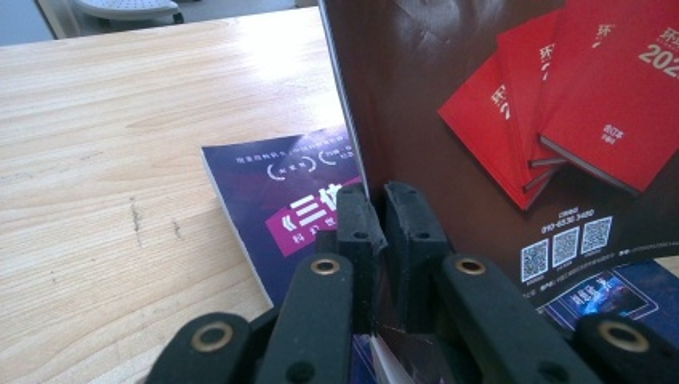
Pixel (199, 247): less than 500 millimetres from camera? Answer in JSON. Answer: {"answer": true}
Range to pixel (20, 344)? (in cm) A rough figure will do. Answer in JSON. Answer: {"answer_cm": 16}
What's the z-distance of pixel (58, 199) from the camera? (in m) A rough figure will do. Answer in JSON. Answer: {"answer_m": 0.22}
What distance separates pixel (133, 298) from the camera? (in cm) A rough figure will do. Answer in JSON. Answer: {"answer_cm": 18}
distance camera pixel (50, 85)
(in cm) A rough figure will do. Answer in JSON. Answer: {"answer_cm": 30}
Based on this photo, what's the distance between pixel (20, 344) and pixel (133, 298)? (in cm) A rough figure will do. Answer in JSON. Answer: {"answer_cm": 5}
